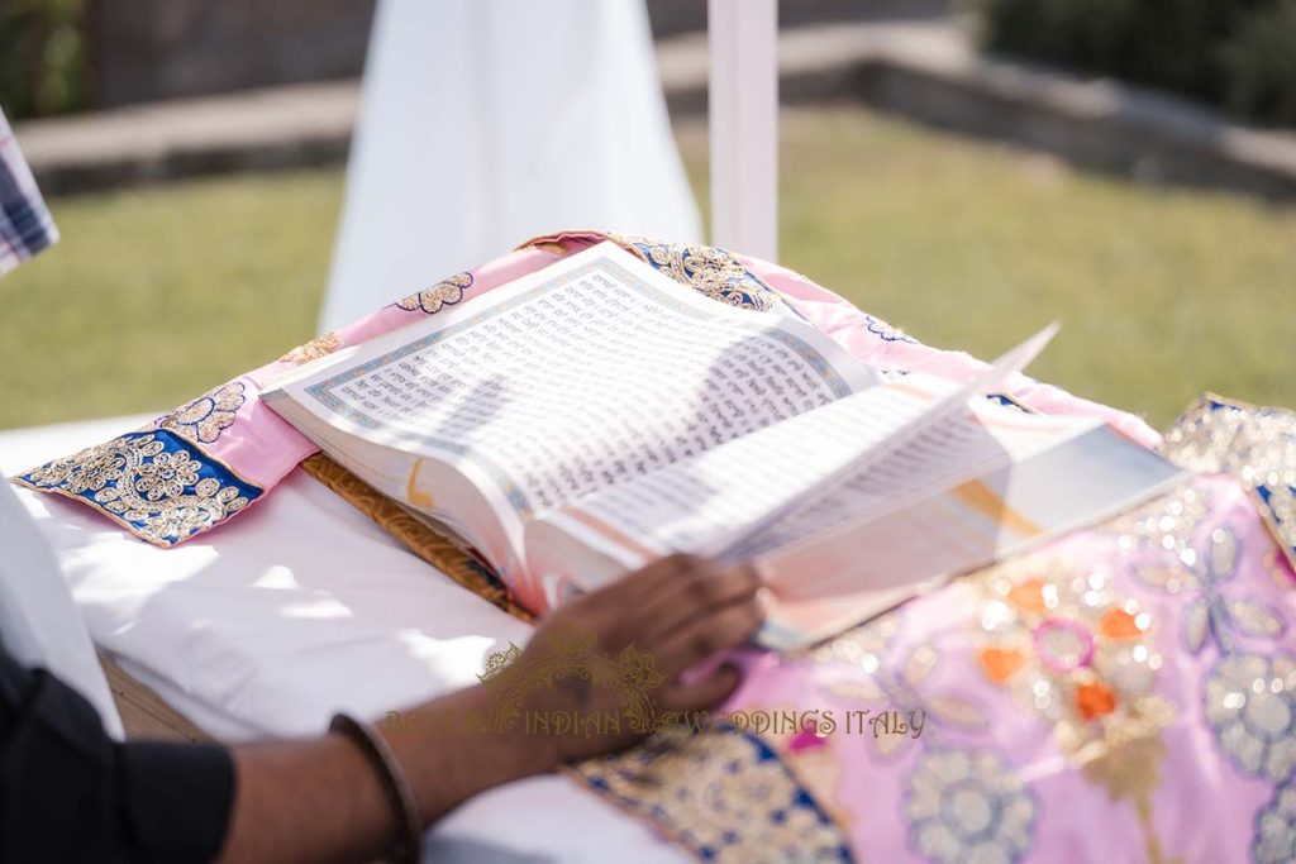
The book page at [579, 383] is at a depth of 1.59 m.
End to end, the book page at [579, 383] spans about 0.37 m.
